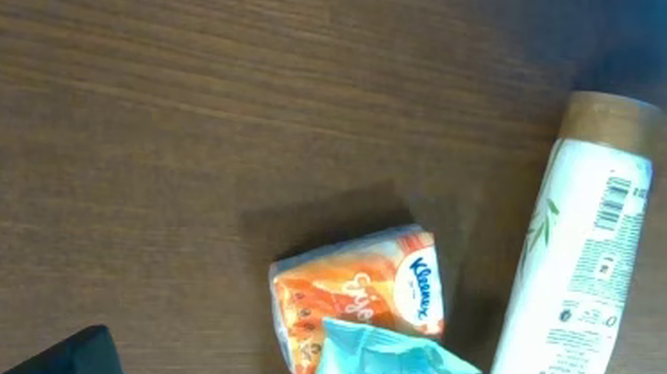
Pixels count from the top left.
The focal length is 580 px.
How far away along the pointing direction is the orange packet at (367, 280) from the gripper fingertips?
13.4 cm.
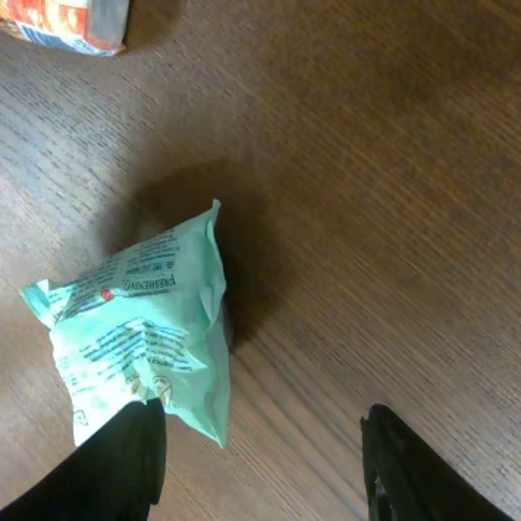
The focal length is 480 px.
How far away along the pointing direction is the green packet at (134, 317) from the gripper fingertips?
7.9 cm.
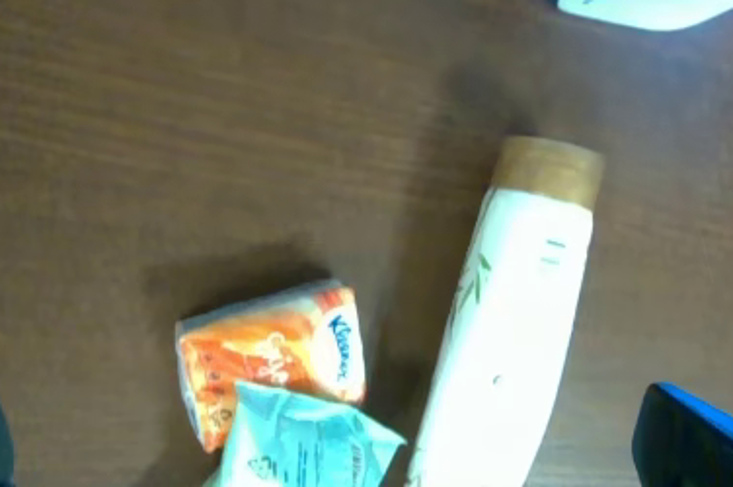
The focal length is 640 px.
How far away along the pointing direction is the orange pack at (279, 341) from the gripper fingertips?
13.4 cm.
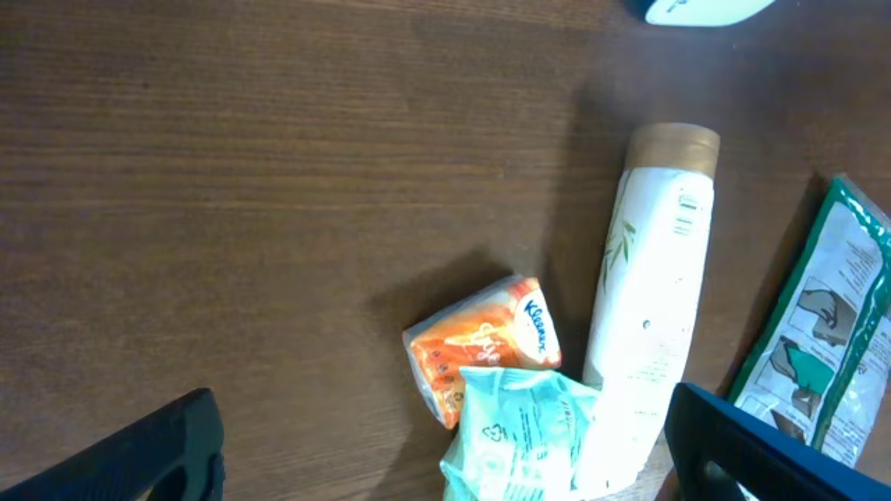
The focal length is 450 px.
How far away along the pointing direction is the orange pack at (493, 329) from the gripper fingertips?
11.5 cm.
